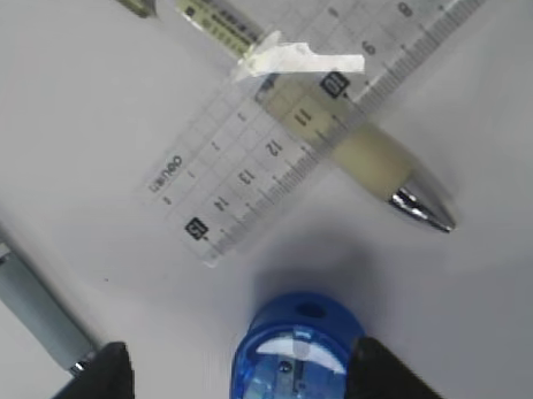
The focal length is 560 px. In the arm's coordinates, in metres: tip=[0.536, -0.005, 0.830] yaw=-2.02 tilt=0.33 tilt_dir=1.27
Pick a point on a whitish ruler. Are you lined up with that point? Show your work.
Whitish ruler: at (234, 165)
Going straight down, the gripper lands at: (280, 265)
Offset right in the picture ≈ -0.011 m
Offset up in the picture ≈ 0.030 m
Picture right, in the arm's axes = (cos(yaw), sin(yaw)) = (cos(-2.02), sin(-2.02)) = (-0.434, -0.901)
Picture up, in the arm's axes = (-sin(yaw), cos(yaw)) = (0.901, -0.434)
Move = offset right * picture right + offset up * picture up = -0.011 * (-0.434, -0.901) + 0.030 * (0.901, -0.434) = (0.032, -0.003) m
New position = tip + move = (0.536, -0.005) + (0.032, -0.003) = (0.568, -0.008) m
Distance to move = sqrt(0.032^2 + (-0.003)^2) = 0.032 m
Lined up (within 0.02 m)? 0.032 >= 0.02, so no
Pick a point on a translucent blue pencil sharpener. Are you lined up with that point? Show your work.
Translucent blue pencil sharpener: at (290, 362)
Going straight down, the gripper lands at: (280, 265)
Offset right in the picture ≈ 0.008 m
Offset up in the picture ≈ -0.018 m
Picture right, in the arm's axes = (cos(yaw), sin(yaw)) = (cos(-2.02), sin(-2.02)) = (-0.434, -0.901)
Picture up, in the arm's axes = (-sin(yaw), cos(yaw)) = (0.901, -0.434)
Move = offset right * picture right + offset up * picture up = 0.008 * (-0.434, -0.901) + (-0.018) * (0.901, -0.434) = (-0.020, 0.001) m
New position = tip + move = (0.536, -0.005) + (-0.020, 0.001) = (0.516, -0.004) m
Distance to move = sqrt((-0.020)^2 + 0.001^2) = 0.02002 m
Lined up (within 0.02 m)? 0.02002 >= 0.02, so no
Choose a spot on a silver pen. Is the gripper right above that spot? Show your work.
Silver pen: at (9, 277)
Going straight down, the gripper lands at: (280, 265)
Offset right in the picture ≈ -0.083 m
Offset up in the picture ≈ -0.014 m
Picture right, in the arm's axes = (cos(yaw), sin(yaw)) = (cos(-2.02), sin(-2.02)) = (-0.434, -0.901)
Picture up, in the arm's axes = (-sin(yaw), cos(yaw)) = (0.901, -0.434)
Move = offset right * picture right + offset up * picture up = -0.083 * (-0.434, -0.901) + (-0.014) * (0.901, -0.434) = (0.023, 0.081) m
New position = tip + move = (0.536, -0.005) + (0.023, 0.081) = (0.559, 0.076) m
Distance to move = sqrt(0.023^2 + 0.081^2) = 0.084 m
Lined up (within 0.02 m)? 0.084 >= 0.02, so no
